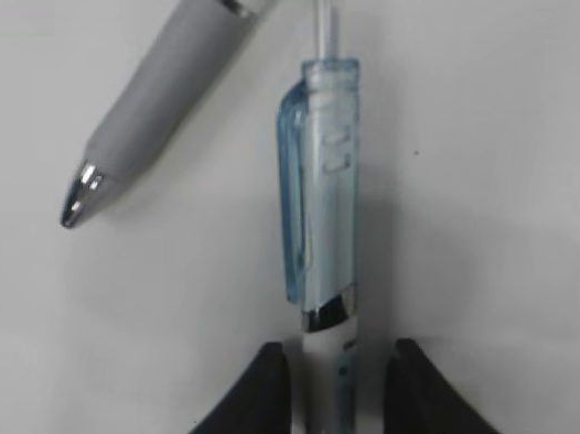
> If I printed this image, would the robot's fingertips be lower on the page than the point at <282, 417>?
No
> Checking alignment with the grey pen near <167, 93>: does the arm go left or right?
Left
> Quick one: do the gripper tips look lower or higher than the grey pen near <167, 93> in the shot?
Lower
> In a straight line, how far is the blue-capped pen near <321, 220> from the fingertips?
1.4 in
